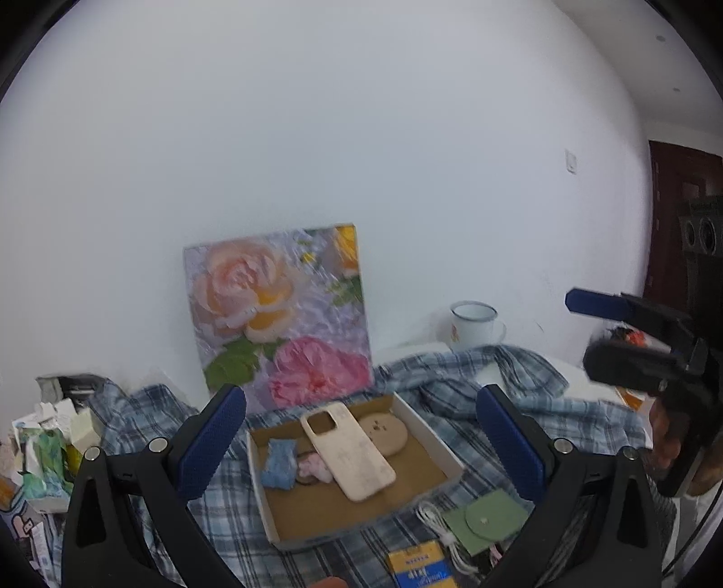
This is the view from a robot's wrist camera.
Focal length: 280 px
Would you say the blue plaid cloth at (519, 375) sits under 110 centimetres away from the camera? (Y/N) Y
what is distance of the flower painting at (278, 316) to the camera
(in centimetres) 44 centimetres
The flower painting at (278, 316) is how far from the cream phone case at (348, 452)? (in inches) 9 inches
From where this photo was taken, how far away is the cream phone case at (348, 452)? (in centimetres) 33 centimetres
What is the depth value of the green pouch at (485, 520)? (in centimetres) 22 centimetres
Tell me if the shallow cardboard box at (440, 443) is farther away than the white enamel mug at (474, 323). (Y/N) N
